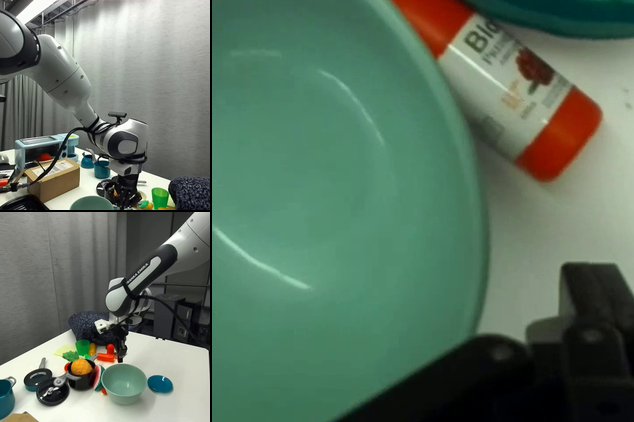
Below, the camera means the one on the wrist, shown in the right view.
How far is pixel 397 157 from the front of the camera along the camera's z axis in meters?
0.235

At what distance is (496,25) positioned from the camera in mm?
220

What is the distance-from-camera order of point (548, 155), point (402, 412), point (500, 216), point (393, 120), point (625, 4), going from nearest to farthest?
point (402, 412) < point (625, 4) < point (548, 155) < point (393, 120) < point (500, 216)

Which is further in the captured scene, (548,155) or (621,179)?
(621,179)

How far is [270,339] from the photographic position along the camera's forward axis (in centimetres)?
24.8

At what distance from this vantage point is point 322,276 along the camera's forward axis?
10.08 inches

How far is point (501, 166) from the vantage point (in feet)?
0.800

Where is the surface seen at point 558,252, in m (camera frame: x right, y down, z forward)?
(0.052, 0.016, 0.249)

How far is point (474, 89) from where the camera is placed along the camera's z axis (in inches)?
8.29

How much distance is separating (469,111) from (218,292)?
0.394 feet

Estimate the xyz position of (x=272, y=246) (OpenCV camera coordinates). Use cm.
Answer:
(-5.9, 1.4, 26.1)

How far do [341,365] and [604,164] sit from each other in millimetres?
120

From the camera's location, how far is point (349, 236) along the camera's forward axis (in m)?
0.254

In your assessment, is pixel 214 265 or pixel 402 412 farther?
pixel 214 265

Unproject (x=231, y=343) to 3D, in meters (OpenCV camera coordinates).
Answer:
(-0.070, 0.049, 0.245)

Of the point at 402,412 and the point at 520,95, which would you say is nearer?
the point at 402,412

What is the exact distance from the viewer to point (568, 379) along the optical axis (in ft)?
0.344

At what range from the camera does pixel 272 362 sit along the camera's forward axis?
9.48 inches

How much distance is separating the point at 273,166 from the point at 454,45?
8.6cm

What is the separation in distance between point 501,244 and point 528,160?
49 millimetres

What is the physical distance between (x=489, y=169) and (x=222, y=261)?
10.9 centimetres

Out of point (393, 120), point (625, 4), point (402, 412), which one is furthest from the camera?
point (393, 120)

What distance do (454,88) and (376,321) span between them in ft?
0.286
